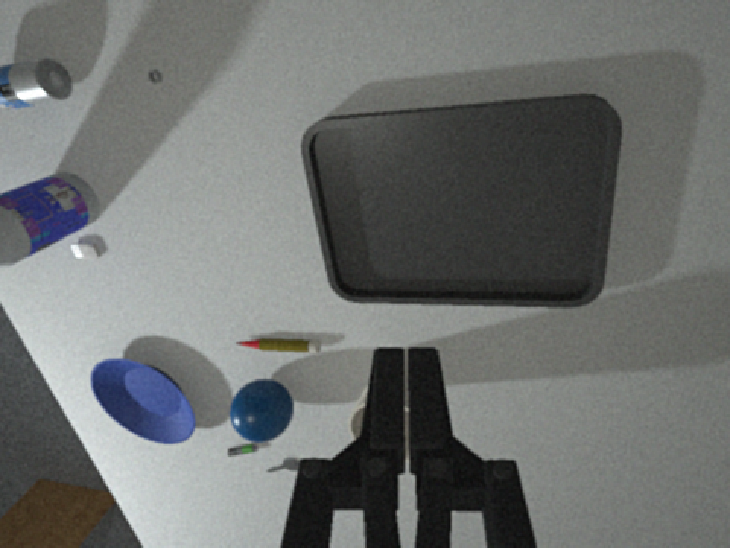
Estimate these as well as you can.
Compute the distance along the gripper's forward axis from the finger tips to the marker near column 285, row 344.

23.8 centimeters

What is the distance between the camera and the battery near column 26, row 84?

36.9 centimeters

Pick whichever of the spot at pixel column 662, row 92 and the ball near column 262, row 410 is closer to the fingertips.

the spot at pixel column 662, row 92

Checking: how far is the bottle near column 12, row 226 from my camera right now?

37.6 centimeters

How far does the hand have to reach forward to get level with the nut near column 158, row 76?

28.5 centimeters

From the fingertips, how far forward (along the gripper axis) is the tray near column 467, row 201?

22.7 centimeters

